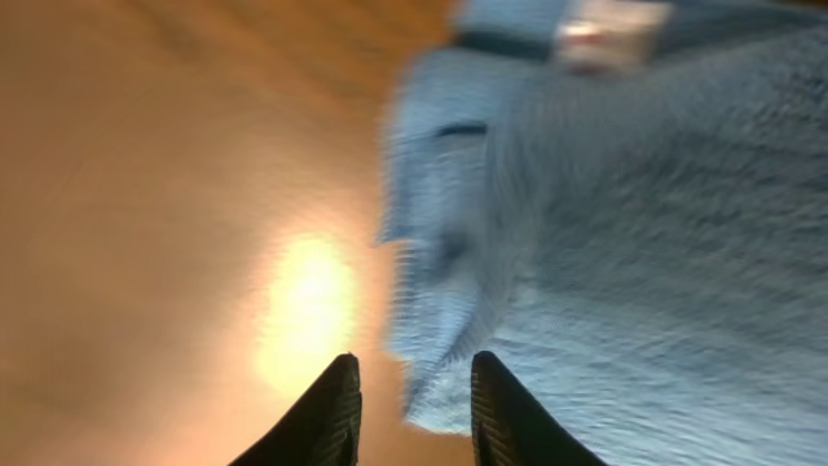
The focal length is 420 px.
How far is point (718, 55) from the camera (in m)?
0.11
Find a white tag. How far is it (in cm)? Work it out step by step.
Position in the image: (608, 30)
Opposite edges: (556, 36), (655, 36)
Size in the image = 655 - 556 = 99 px
Actual size ≈ 2.6 cm
Depth = focal length × actual size / size in the image = 420 × 2.6 / 99 = 11.0 cm
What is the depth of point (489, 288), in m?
0.14
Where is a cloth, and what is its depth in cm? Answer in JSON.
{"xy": [608, 212], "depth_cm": 13.0}
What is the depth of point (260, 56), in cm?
13.6
